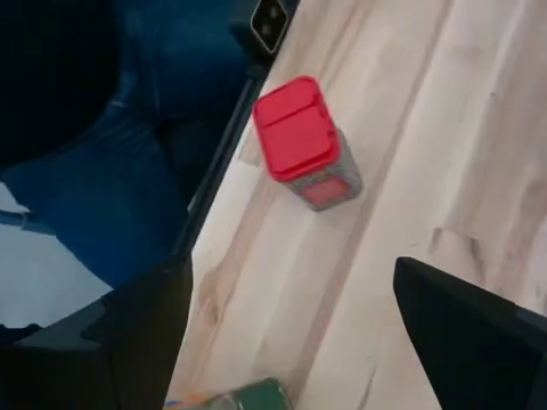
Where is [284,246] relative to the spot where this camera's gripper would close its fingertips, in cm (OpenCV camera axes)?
(0.1, 1.4, 19.2)

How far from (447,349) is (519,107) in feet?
0.788

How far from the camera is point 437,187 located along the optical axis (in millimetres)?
267

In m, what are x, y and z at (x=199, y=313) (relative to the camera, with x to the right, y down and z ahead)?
(-0.064, 0.094, 0.316)

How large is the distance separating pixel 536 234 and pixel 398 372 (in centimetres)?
12.4

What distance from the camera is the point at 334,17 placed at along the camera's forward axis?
342 millimetres

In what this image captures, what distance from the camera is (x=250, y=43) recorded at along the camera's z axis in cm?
33.2

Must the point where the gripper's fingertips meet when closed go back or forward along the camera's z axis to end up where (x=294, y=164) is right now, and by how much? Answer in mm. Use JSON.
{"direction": "forward", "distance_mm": 116}

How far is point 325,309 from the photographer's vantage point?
27.5cm

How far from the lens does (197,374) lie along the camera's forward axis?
301 mm

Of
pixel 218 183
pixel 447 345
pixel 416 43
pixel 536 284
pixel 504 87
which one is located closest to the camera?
pixel 447 345

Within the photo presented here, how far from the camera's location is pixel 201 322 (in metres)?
0.313

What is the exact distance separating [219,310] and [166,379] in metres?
0.232

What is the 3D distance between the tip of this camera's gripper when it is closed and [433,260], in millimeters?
179

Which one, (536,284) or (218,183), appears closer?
(536,284)

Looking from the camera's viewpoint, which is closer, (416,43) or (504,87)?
(504,87)

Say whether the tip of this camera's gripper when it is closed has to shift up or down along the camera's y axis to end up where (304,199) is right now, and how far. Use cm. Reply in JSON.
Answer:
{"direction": "up", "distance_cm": 2.3}

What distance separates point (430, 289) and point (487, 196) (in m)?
0.196

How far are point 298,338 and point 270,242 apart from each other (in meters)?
0.079

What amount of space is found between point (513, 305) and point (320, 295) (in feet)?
0.680

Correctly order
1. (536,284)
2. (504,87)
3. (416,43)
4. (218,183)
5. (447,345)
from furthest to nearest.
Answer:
(218,183) → (416,43) → (504,87) → (536,284) → (447,345)

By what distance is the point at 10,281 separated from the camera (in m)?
1.515

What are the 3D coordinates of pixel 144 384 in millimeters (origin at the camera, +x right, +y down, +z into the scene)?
(-26, 35, 72)

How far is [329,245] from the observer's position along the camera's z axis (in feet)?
0.940

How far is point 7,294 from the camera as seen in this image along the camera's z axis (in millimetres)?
1502

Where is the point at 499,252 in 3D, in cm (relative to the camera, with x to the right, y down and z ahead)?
(14.5, 3.0, 24.1)

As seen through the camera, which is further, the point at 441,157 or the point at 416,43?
the point at 416,43
